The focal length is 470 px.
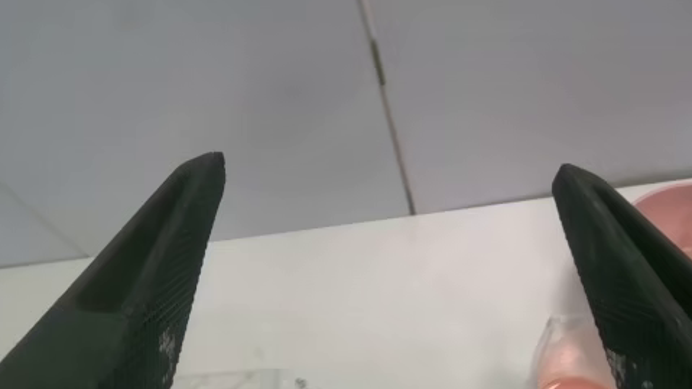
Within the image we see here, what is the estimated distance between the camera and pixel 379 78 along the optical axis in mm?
361

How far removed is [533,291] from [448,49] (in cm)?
22.2

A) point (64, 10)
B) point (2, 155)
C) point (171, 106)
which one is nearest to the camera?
point (64, 10)

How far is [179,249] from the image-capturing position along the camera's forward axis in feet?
0.314

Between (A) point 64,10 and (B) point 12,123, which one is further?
(B) point 12,123

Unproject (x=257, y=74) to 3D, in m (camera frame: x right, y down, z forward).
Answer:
(-0.067, -0.092, 0.360)

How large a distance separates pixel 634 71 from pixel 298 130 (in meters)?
0.268

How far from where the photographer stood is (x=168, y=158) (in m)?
0.433

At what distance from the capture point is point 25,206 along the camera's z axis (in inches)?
19.28

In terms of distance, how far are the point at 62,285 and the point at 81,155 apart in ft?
0.678

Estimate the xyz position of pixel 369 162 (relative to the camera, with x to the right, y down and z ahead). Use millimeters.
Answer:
(22, -29, 434)

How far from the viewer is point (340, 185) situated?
458 millimetres

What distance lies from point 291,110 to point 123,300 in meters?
0.314

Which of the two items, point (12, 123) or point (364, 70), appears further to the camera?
point (12, 123)

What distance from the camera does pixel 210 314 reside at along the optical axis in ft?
1.569

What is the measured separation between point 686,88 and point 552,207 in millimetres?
148

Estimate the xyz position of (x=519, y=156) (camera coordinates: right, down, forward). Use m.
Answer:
(0.157, -0.034, 0.423)

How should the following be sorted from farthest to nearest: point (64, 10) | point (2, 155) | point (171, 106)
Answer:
1. point (2, 155)
2. point (171, 106)
3. point (64, 10)

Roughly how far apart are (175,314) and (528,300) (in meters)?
0.375

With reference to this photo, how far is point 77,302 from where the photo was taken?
0.080 meters

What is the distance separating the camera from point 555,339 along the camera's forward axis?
0.381m

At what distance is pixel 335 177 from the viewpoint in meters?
0.449
